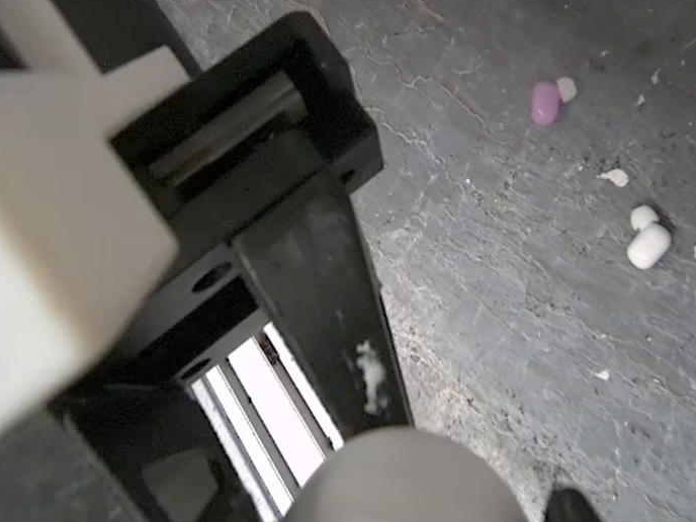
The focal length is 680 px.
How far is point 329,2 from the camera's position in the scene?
0.415 metres

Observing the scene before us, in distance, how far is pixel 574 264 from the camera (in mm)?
342

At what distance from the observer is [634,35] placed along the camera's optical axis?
1.077ft

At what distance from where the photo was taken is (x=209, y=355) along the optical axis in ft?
0.541

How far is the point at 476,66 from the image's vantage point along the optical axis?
0.368 m

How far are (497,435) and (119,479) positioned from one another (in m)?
0.269

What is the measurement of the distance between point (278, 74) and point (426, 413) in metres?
0.283

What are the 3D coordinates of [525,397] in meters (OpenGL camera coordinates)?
(0.090, -0.062, -0.353)

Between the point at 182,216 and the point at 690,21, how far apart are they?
0.301m

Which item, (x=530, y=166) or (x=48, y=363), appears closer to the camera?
(x=48, y=363)

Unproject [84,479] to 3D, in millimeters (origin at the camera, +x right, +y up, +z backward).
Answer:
(-40, -30, -117)

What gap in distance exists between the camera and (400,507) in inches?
3.54

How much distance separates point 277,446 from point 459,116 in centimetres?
20.5

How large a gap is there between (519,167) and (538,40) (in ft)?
0.218

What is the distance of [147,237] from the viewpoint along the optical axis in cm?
6.6

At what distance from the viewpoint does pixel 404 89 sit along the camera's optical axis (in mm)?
389

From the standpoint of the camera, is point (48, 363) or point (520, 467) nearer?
point (48, 363)

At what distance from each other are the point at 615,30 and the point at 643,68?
0.024 m

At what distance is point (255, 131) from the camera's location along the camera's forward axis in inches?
4.73

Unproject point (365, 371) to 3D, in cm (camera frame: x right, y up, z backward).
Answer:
(0.3, -1.6, -11.6)
